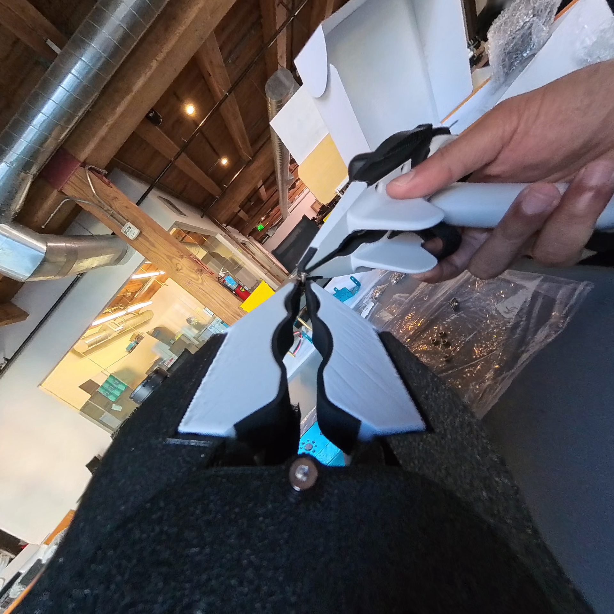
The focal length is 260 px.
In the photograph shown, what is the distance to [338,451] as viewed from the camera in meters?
0.232

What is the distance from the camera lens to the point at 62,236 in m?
2.581

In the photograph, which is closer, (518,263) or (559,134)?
(559,134)

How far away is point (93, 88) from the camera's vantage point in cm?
195.8

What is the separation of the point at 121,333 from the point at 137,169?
2723 millimetres

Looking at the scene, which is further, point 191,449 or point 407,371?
point 407,371

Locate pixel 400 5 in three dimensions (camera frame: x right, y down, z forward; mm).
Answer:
(180, -581, 496)

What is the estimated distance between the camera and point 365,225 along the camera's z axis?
0.477ft

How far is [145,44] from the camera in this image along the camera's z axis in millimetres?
2170

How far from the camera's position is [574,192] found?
12.1 cm

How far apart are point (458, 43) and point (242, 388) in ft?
2.567

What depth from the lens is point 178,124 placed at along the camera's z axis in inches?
158.56

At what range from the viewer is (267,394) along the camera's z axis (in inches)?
2.82

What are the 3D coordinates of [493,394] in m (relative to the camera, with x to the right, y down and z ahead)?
(0.117, 0.055, 0.161)

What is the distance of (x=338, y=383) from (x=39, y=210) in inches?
138.06

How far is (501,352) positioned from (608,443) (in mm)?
72

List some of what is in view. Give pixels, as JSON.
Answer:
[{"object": "clear plastic bag", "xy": [465, 332]}, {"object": "small silver metal screw", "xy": [303, 275]}]

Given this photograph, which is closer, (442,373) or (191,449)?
(191,449)
